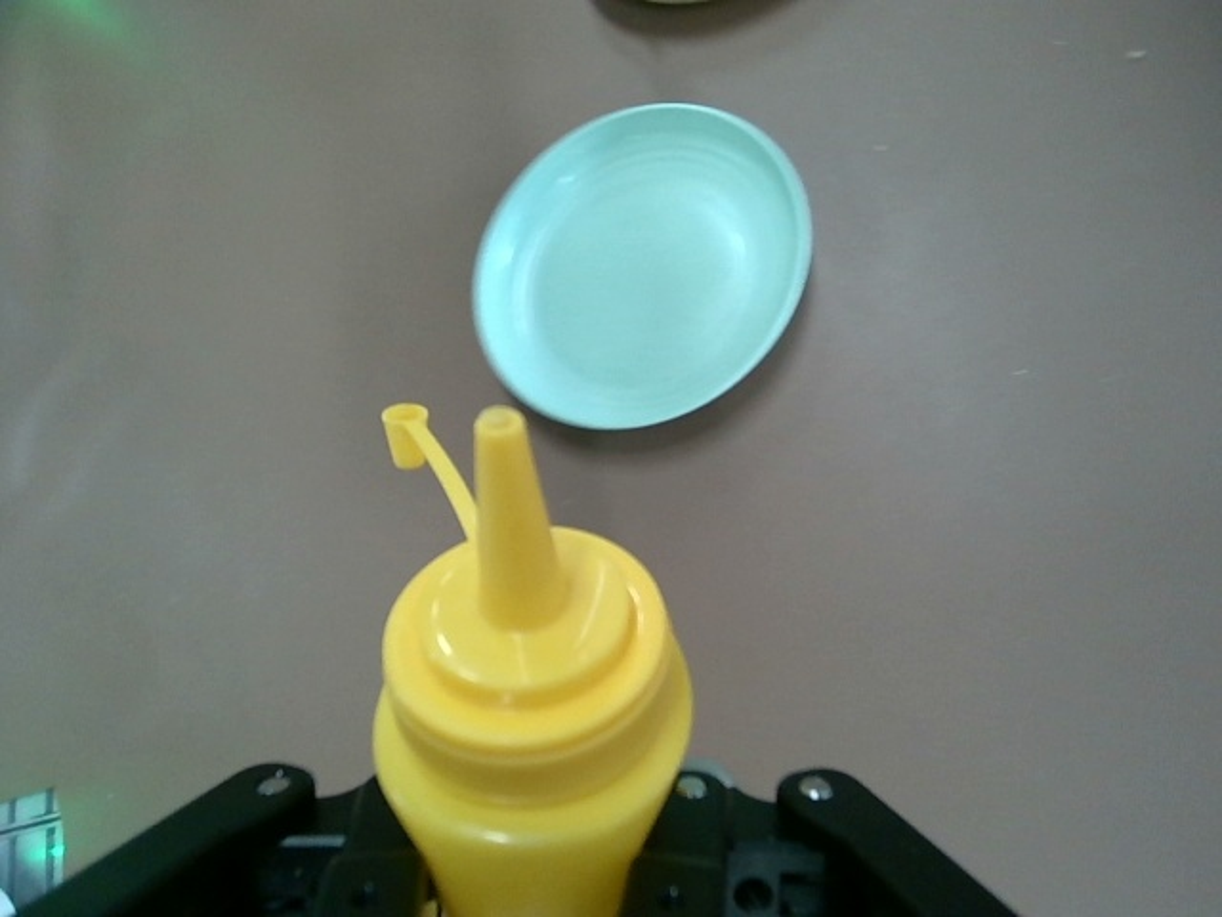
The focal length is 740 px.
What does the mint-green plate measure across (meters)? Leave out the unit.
0.201
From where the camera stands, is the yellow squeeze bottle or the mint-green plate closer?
yellow squeeze bottle
